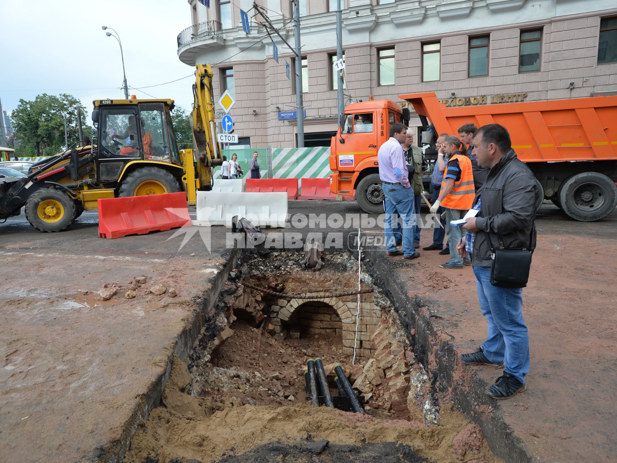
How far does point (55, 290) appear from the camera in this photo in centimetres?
464

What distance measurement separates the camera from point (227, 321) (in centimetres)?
509

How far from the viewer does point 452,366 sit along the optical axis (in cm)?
317

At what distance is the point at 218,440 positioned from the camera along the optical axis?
254 cm

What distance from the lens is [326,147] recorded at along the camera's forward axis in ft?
51.8

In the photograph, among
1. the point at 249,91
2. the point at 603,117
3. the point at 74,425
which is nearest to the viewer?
the point at 74,425

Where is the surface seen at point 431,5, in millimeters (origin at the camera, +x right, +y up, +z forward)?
(5185, 9516, 17349)

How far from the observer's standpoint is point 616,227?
814cm

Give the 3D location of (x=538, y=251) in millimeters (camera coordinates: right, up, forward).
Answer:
(3416, -299, 6162)

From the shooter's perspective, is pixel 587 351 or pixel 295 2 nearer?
pixel 587 351

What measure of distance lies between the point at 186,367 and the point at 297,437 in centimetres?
129

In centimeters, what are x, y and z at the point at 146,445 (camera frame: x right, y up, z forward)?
(-94, -124, 237)

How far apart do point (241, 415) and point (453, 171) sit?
11.9ft

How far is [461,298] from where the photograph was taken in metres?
4.30

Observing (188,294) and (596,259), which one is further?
(596,259)

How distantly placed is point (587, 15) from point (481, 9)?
149 inches

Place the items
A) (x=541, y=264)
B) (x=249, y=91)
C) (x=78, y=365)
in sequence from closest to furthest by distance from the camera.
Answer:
(x=78, y=365)
(x=541, y=264)
(x=249, y=91)

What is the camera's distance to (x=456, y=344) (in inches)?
130

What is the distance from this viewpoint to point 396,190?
551cm

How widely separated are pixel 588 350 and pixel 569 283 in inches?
72.5

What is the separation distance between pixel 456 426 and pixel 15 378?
3.02 metres

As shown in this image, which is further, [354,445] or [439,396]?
[439,396]

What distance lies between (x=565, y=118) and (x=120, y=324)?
29.6ft
